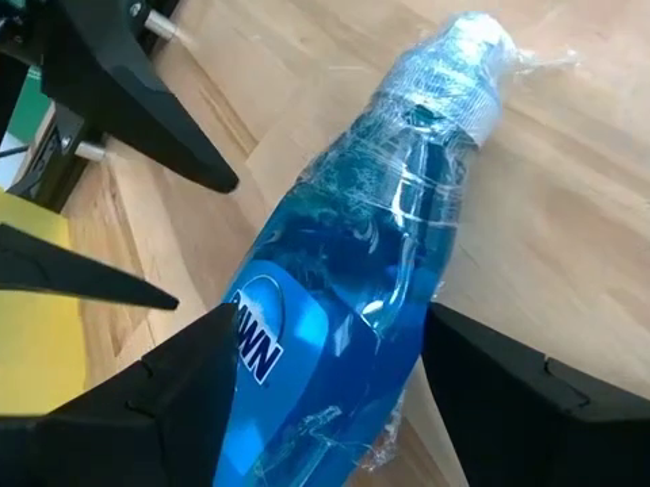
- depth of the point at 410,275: 8.9 cm
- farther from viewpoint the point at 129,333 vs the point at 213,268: The point at 129,333
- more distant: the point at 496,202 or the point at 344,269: The point at 496,202
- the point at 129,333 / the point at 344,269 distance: 17.9 cm
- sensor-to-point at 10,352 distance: 21.6 cm
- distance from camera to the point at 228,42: 23.0 cm
